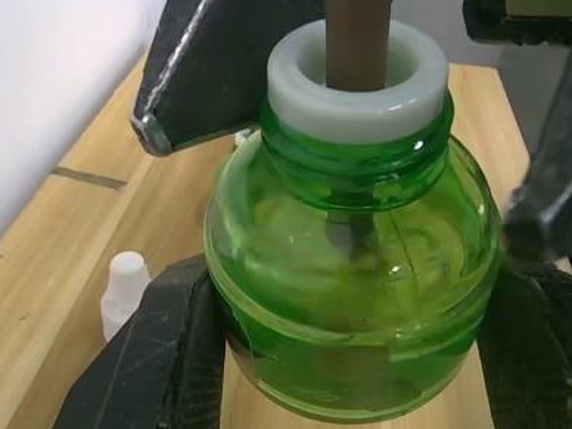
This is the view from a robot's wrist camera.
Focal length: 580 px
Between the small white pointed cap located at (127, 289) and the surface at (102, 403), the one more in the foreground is the surface at (102, 403).
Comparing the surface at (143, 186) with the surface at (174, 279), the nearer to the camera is the surface at (174, 279).
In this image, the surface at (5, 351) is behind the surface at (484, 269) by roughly 0.160 m.
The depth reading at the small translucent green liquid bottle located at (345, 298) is 0.069 m.
